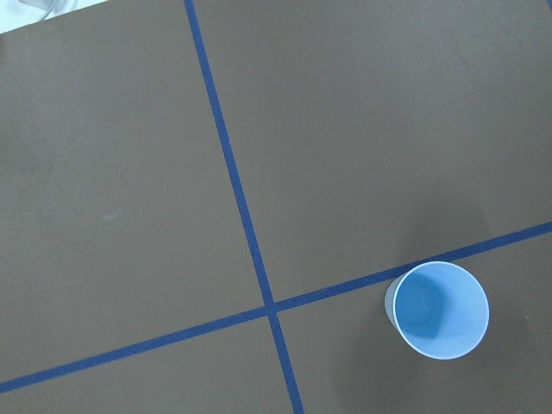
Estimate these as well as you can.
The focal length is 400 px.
[request] Check the photo: how much farther is the spot at (47,104) than the spot at (481,354)? Use m.
[reply] 0.082 m
[request] Please report the distance between the lens and the spot at (344,57). Use m.
[reply] 0.473 m
[request] Please tell me the depth of the spot at (80,311) as seen from the camera. Use m.
[reply] 0.437 m
[request] Camera-to-spot at (342,346) range? Use m.
[reply] 0.413 m
[request] Let me know the depth of the spot at (332,336). Use m.
[reply] 0.416 m
[request] Tell me the distance from the camera to the spot at (49,353). Use m.
[reply] 0.430 m
